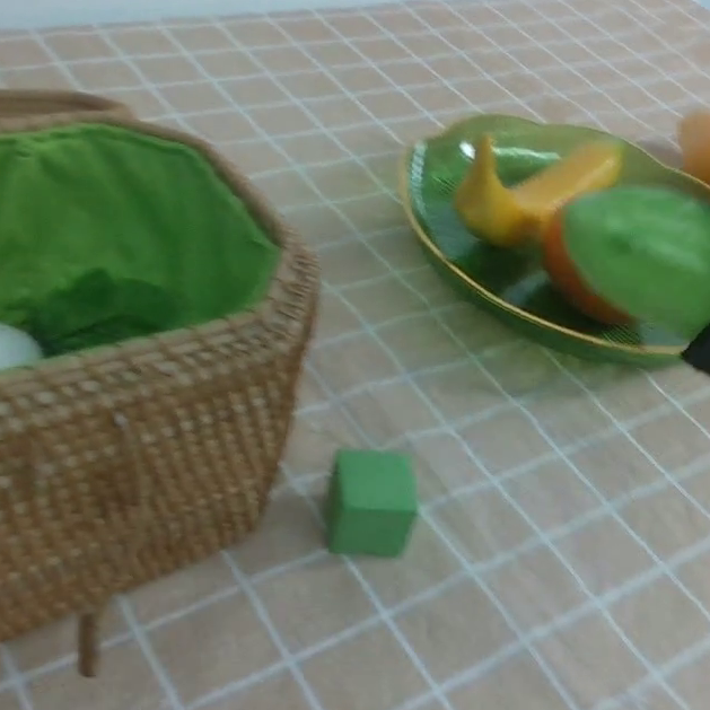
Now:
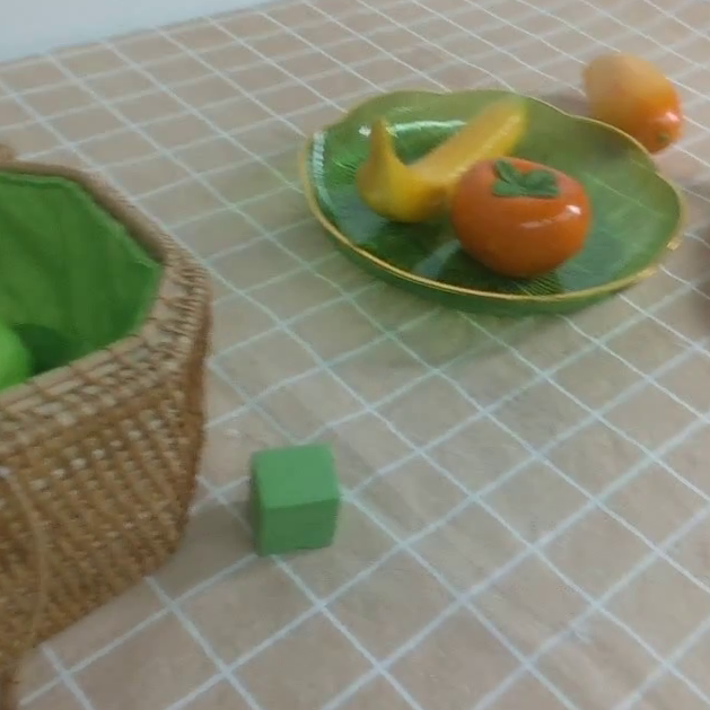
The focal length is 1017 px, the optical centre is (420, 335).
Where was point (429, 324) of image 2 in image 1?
[511, 354]
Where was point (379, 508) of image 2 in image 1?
[450, 529]
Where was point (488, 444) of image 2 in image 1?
[561, 486]
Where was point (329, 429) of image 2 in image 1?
[407, 440]
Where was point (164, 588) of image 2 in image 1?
[238, 565]
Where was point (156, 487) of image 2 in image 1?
[249, 464]
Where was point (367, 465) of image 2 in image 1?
[442, 484]
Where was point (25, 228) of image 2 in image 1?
[155, 187]
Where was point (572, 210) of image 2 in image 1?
hidden
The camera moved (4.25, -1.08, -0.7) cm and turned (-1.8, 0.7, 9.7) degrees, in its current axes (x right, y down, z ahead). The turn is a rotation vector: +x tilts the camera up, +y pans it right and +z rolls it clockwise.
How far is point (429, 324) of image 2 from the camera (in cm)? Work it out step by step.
In image 1: (511, 354)
Lens distortion: small
Without the rotation = (511, 354) rotated by (1.8, -0.7, -9.7) degrees = (498, 308)
Disparity in x = 498 − 429 = 69 px
Pixels from centre = 498 − 420 = 78 px
Depth = (focal length × move right − pixels from centre × move ahead) ÷ disparity = (1017 × 4.25 − 78 × (-0.7)) ÷ 69 = (4322.25 − (-54.6)) ÷ 69 = 4376.85 ÷ 69 = 63.4 cm
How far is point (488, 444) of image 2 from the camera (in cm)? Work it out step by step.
In image 1: (561, 486)
Lens distortion: small
Without the rotation = (561, 486) rotated by (1.8, -0.7, -9.7) degrees = (568, 429)
Disparity in x = 568 − 488 = 80 px
Pixels from centre = 568 − 420 = 148 px
Depth = (focal length × move right − pixels from centre × move ahead) ÷ disparity = (1017 × 4.25 − 148 × (-0.7)) ÷ 80 = (4322.25 − (-103.6)) ÷ 80 = 4425.85 ÷ 80 = 55.3 cm
